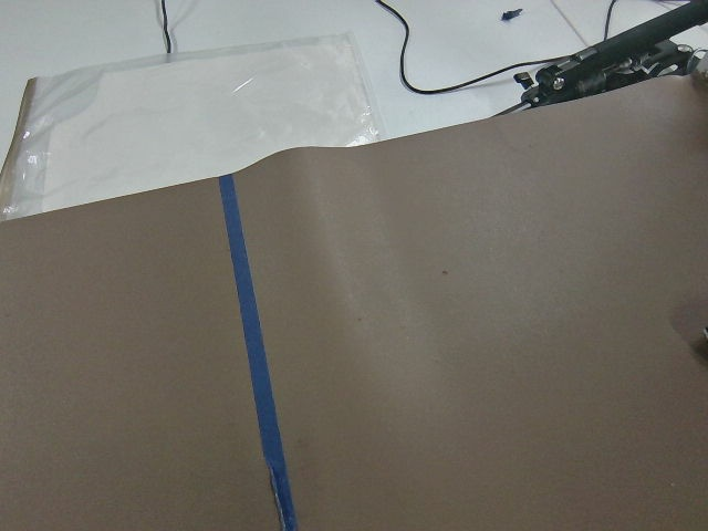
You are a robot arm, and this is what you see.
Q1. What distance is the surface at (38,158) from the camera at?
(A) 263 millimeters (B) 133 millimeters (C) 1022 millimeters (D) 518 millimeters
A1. D

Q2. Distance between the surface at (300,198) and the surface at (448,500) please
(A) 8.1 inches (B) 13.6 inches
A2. A

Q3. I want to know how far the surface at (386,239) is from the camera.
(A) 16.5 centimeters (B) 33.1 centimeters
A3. B

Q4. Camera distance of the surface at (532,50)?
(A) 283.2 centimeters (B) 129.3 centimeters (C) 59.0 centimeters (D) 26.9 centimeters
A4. C

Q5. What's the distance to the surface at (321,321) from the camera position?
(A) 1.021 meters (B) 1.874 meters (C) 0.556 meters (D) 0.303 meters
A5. D

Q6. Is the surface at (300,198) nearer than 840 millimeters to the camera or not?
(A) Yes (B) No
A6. A

